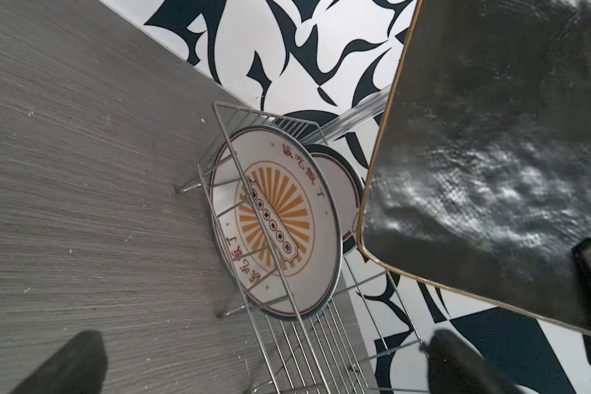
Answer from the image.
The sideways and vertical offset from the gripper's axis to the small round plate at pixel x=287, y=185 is 3.2 centimetres right and 9.8 centimetres down.
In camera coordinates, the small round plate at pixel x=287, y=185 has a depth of 36.1 centimetres.
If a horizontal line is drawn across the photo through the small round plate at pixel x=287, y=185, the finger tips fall below it.
